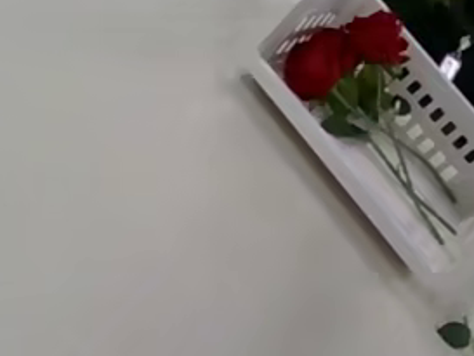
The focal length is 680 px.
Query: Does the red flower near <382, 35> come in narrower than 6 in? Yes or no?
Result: Yes.
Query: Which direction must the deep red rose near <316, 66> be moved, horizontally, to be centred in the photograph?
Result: left
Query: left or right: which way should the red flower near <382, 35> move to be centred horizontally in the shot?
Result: left
